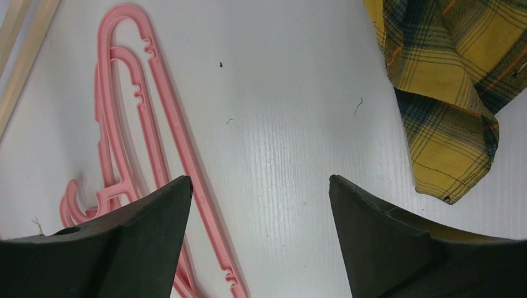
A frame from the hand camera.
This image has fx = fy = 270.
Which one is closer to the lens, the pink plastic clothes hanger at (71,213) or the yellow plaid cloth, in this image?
yellow plaid cloth
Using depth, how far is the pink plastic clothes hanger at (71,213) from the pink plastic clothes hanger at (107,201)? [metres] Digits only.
0.095
